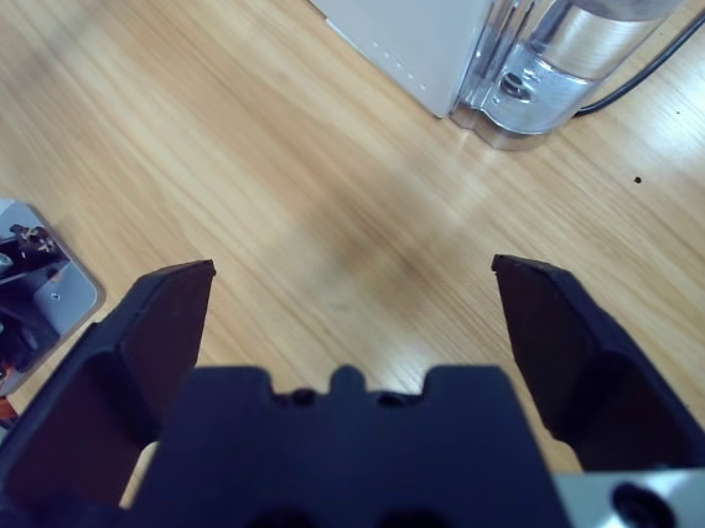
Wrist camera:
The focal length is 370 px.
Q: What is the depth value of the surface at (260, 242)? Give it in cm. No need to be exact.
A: 27 cm
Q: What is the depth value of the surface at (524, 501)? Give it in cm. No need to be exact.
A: 4 cm
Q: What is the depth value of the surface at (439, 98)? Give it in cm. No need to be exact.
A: 26 cm
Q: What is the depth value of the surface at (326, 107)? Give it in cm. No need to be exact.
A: 29 cm
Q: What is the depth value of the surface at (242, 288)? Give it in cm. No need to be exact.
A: 27 cm
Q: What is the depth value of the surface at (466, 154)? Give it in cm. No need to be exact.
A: 28 cm
